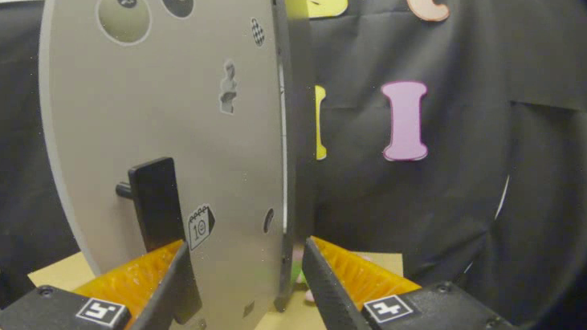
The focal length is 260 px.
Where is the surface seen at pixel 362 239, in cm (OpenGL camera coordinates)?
(30.5, -36.1, -106.0)

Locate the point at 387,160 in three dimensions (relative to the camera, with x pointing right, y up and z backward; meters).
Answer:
(0.349, 0.016, -0.930)

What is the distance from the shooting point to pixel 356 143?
941 mm

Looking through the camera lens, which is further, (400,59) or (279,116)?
(400,59)

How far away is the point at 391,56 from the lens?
2.663 ft

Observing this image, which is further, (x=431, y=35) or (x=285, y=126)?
(x=431, y=35)

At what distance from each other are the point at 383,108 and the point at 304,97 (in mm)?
495

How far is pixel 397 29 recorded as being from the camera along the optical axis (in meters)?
0.771

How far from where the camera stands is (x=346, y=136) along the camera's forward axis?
37.12 inches

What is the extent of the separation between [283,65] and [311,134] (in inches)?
8.52

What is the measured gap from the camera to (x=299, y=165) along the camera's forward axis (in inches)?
18.77

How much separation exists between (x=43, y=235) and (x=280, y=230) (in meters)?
1.361

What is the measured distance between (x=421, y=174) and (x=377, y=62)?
19.23 inches

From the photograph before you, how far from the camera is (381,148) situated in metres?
0.924

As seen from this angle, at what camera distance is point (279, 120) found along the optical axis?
42.1 centimetres

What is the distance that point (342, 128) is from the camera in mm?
936

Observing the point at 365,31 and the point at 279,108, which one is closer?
the point at 279,108

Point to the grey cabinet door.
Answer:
(165,115)
